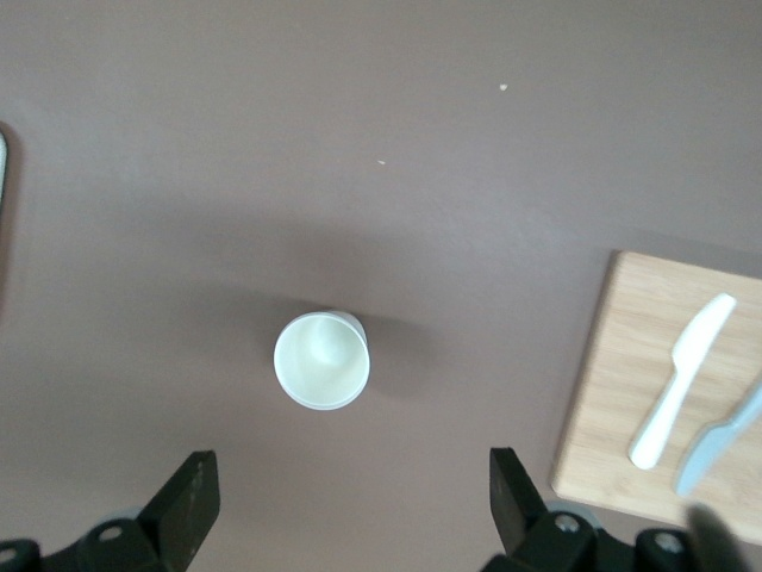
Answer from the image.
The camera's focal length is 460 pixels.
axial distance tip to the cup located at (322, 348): 0.27 m
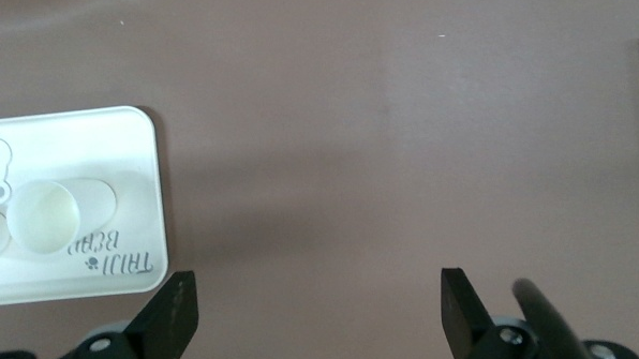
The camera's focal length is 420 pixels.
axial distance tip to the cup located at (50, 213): 0.28 m
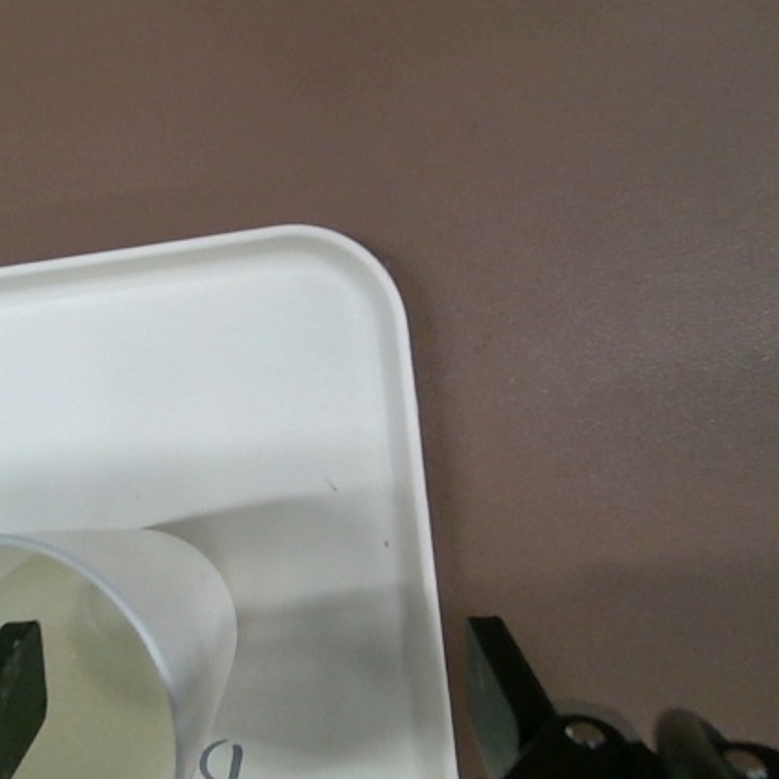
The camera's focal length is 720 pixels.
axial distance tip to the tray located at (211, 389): 0.06 m
